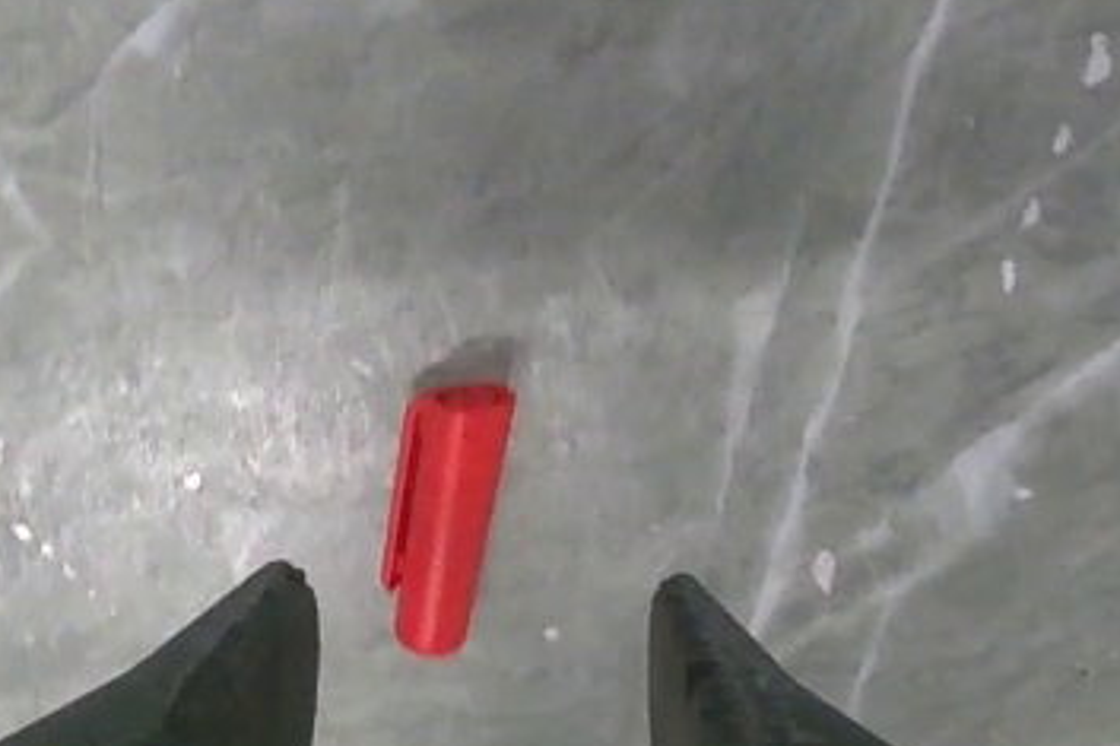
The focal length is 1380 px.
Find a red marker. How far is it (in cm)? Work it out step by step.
Pixel: (461, 414)
Edge pixels: (391, 506), (491, 525)
Size in the image = √((491 − 391)² + (525 − 506)²) = 102 px
Actual size ≈ 1.5 cm
Distance = focal length × actual size / size in the image = 1380 × 1.5 / 102 = 20.3 cm
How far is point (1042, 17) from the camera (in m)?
0.18
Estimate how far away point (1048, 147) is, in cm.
18.4
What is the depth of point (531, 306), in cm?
19.0
